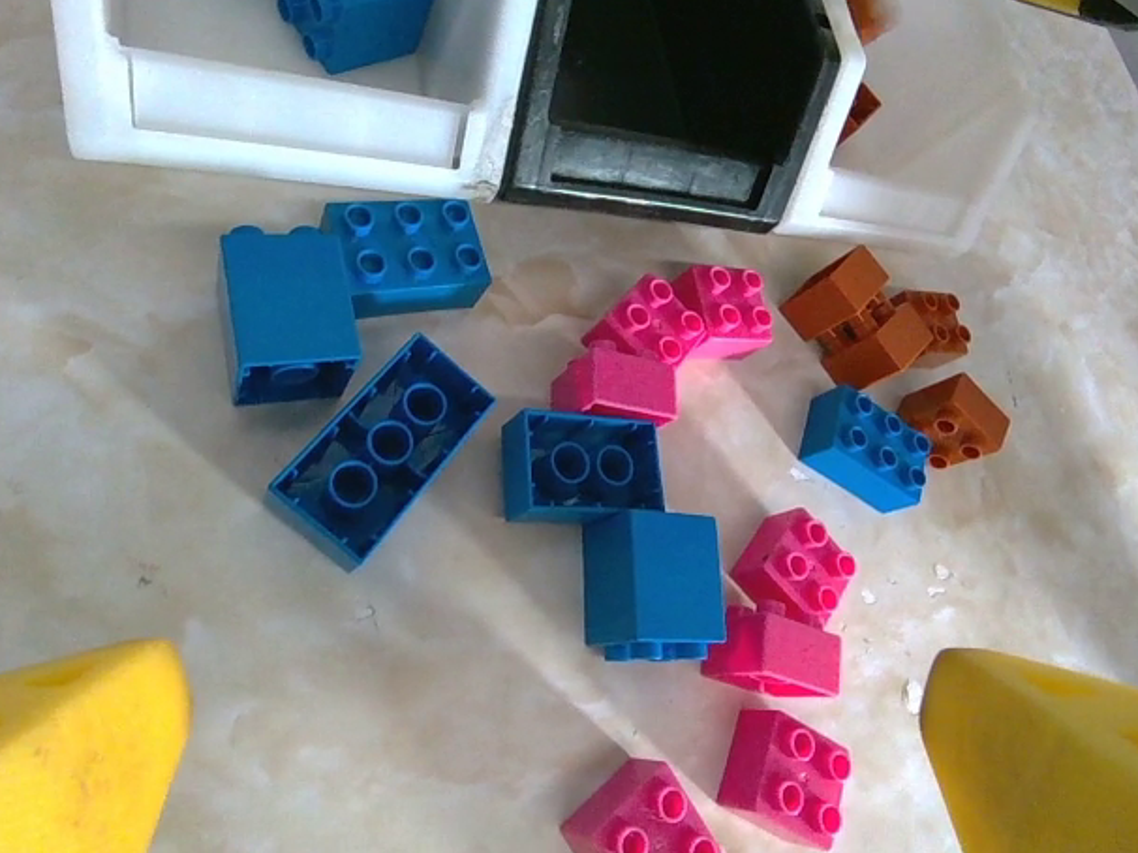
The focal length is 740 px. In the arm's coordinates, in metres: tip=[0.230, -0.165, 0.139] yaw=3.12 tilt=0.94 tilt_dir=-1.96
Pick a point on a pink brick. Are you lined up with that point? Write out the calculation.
Pink brick: at (639, 816)
Where the gripper would land if lowered vertically: (342, 703)
Gap right in the picture: about 0.082 m
Gap up in the picture: about -0.027 m
Picture right, in the arm's axes = (cos(yaw), sin(yaw)) = (cos(3.12), sin(3.12)) = (-1.000, 0.022)
Picture up, in the arm's axes = (-sin(yaw), cos(yaw)) = (-0.022, -1.000)
Move = gap right * picture right + gap up * picture up = 0.082 * (-1.000, 0.022) + (-0.027) * (-0.022, -1.000) = (-0.081, 0.029) m
New position = tip + move = (0.230, -0.165) + (-0.081, 0.029) = (0.149, -0.136) m
Length of the move = sqrt((-0.081)^2 + 0.029^2) = 0.086 m
Lined up (within 0.02 m)? 0.086 >= 0.02, so no
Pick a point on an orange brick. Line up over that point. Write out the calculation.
Orange brick: at (964, 425)
Where the gripper would land if lowered vertically: (342, 703)
Gap right in the picture: about 0.239 m
Gap up in the picture: about 0.113 m
Picture right, in the arm's axes = (cos(yaw), sin(yaw)) = (cos(3.12), sin(3.12)) = (-1.000, 0.022)
Picture up, in the arm's axes = (-sin(yaw), cos(yaw)) = (-0.022, -1.000)
Move = gap right * picture right + gap up * picture up = 0.239 * (-1.000, 0.022) + 0.113 * (-0.022, -1.000) = (-0.241, -0.108) m
New position = tip + move = (0.230, -0.165) + (-0.241, -0.108) = (-0.011, -0.273) m
Length of the move = sqrt((-0.241)^2 + (-0.108)^2) = 0.264 m
Lined up before moving (within 0.02 m)? 0.264 >= 0.02, so no
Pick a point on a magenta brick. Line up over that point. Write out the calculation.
Magenta brick: at (725, 295)
Where the gripper would land if lowered vertically: (342, 703)
Gap right in the picture: about 0.124 m
Gap up in the picture: about 0.150 m
Picture right, in the arm's axes = (cos(yaw), sin(yaw)) = (cos(3.12), sin(3.12)) = (-1.000, 0.022)
Picture up, in the arm's axes = (-sin(yaw), cos(yaw)) = (-0.022, -1.000)
Move = gap right * picture right + gap up * picture up = 0.124 * (-1.000, 0.022) + 0.150 * (-0.022, -1.000) = (-0.127, -0.147) m
New position = tip + move = (0.230, -0.165) + (-0.127, -0.147) = (0.103, -0.312) m
Length of the move = sqrt((-0.127)^2 + (-0.147)^2) = 0.194 m
Lined up before moving (within 0.02 m)? 0.194 >= 0.02, so no
